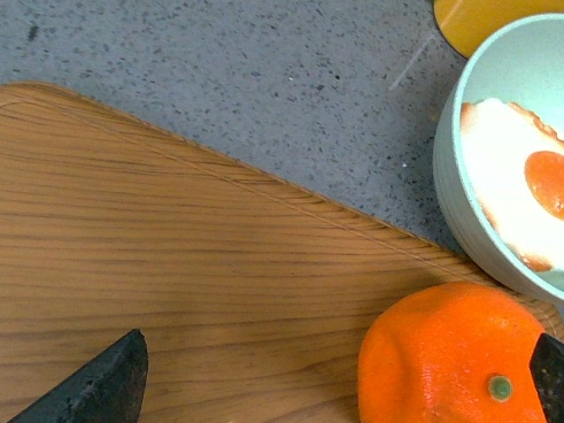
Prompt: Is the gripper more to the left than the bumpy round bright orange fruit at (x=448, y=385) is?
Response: Yep.

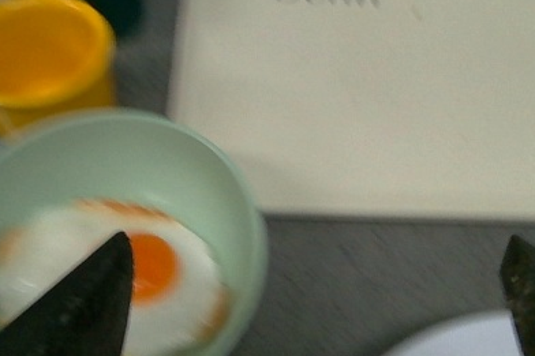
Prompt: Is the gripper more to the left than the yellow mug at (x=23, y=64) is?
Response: Nope.

